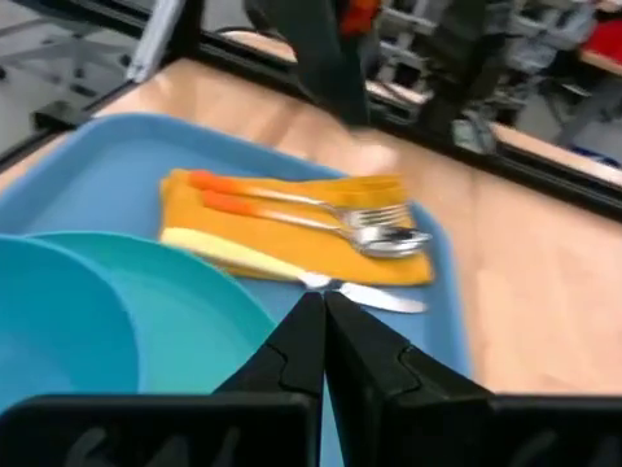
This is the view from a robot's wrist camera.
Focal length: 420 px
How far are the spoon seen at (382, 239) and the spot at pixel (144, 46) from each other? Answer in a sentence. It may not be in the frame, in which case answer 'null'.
Going straight from the spoon seen at (382, 239) to the spot at pixel (144, 46) covers 378 millimetres.

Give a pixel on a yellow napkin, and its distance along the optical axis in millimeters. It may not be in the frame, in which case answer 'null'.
(297, 232), 366 millimetres

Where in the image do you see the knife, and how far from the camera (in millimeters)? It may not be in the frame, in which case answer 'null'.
(239, 254), 315 millimetres

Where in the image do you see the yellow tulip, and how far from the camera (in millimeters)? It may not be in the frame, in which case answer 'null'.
null

